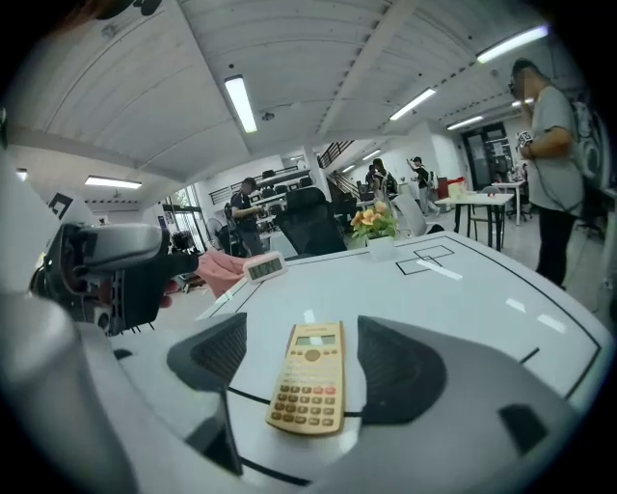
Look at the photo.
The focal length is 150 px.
(1) Distance of the spot at (x=350, y=377) from the lens?
Solution: 0.13 m
(2) Which of the calculator seen at (x=311, y=377) and the spot at (x=245, y=249) is the camera farther from?
Solution: the spot at (x=245, y=249)
(3) What's the distance to the spot at (x=309, y=178) from the camera position?
Solution: 3.32 m
(4) Depth comparison between the spot at (x=227, y=165) and the spot at (x=254, y=372): which is farther?
Solution: the spot at (x=227, y=165)
